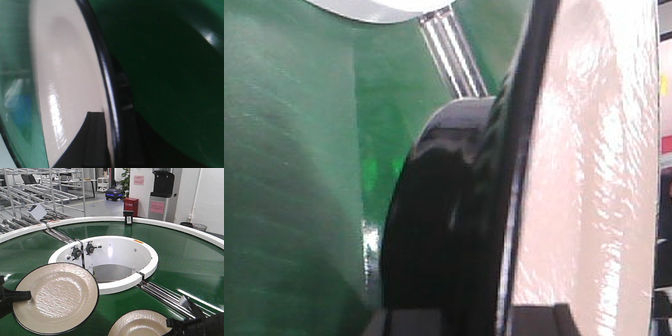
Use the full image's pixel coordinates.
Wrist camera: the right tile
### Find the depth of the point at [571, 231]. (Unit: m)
Approx. 0.221 m

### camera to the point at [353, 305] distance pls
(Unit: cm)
Approx. 40.8 cm

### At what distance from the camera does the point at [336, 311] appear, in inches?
Approx. 15.5 in

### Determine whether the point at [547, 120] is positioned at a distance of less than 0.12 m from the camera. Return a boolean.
False

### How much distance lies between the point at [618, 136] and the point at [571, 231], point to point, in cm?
Approx. 4.1 cm

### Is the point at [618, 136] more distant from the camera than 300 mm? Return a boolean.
False

